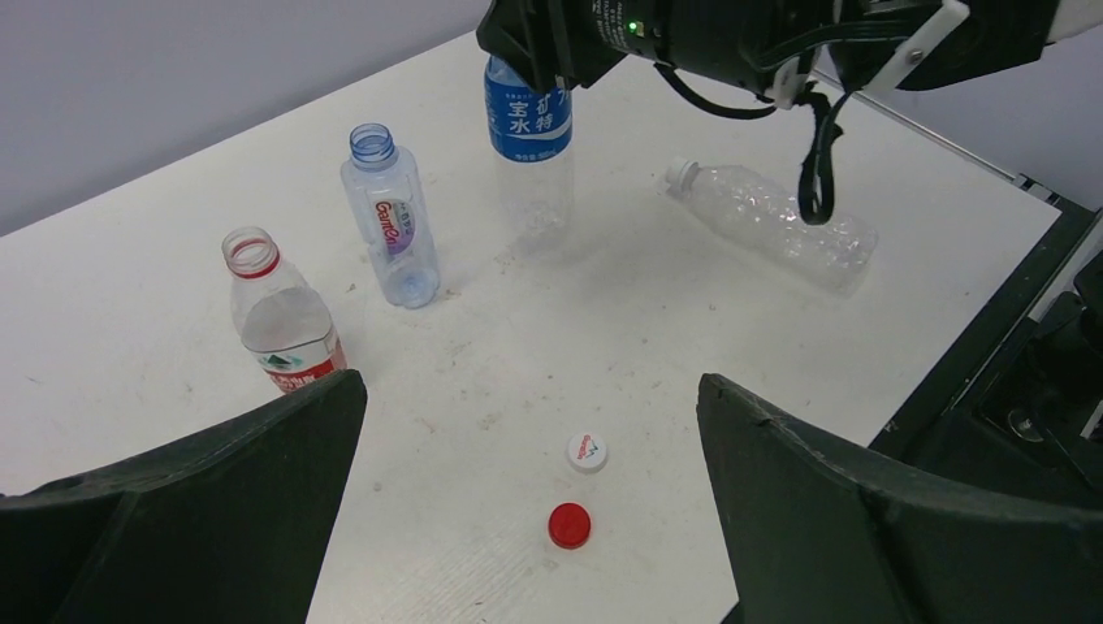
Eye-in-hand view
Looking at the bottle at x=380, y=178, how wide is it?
Around 51 millimetres
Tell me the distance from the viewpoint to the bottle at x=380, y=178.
Around 400 millimetres
